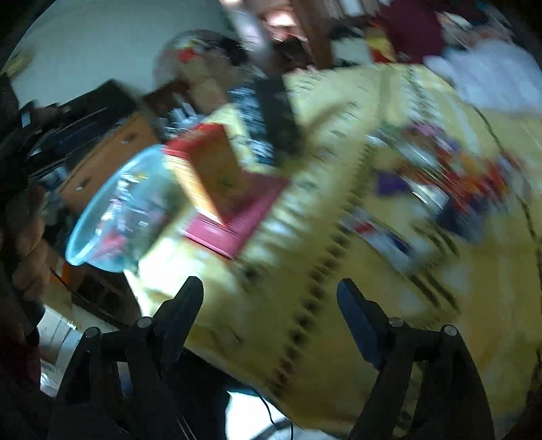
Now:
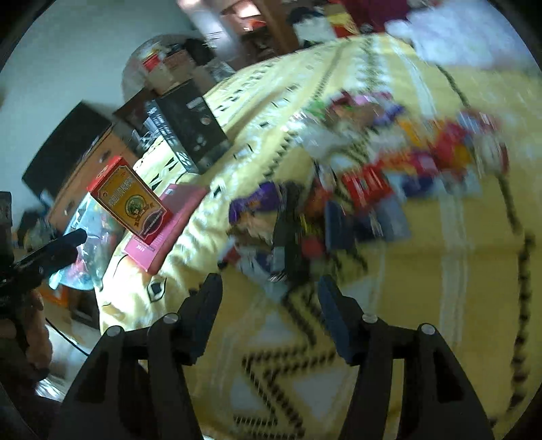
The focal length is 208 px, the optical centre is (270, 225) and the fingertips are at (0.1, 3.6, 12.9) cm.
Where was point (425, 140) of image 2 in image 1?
[480, 172]
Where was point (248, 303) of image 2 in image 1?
[378, 279]
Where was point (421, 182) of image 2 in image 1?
[484, 201]
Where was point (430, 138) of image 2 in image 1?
[483, 172]
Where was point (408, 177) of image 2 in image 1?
[478, 196]
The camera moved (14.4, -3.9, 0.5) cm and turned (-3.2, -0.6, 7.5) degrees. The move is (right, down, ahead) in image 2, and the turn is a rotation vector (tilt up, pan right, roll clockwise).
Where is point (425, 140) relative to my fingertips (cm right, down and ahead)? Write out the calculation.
Same point in image 1: (480, 172)
Lens distortion: too large to triangulate
Estimated depth ≈ 18.0 cm
Right of the camera ≈ 18.3 cm
Down from the camera ≈ -10.1 cm
Offset = (right, down, depth) - fingertips = (18.3, -10.1, 18.0) - (0.1, 3.6, 12.9) = (18.2, -13.7, 5.1) cm
Between the fingers? no
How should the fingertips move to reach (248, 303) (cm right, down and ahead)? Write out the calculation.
Same point in image 1: (378, 279)
Lens distortion: too large to triangulate
Estimated depth ≈ 19.3 cm
Right of the camera ≈ -2.2 cm
Down from the camera ≈ 7.6 cm
Offset = (right, down, depth) - fingertips = (-2.2, 7.6, 19.3) - (0.1, 3.6, 12.9) = (-2.3, 4.0, 6.4) cm
Between the fingers? no
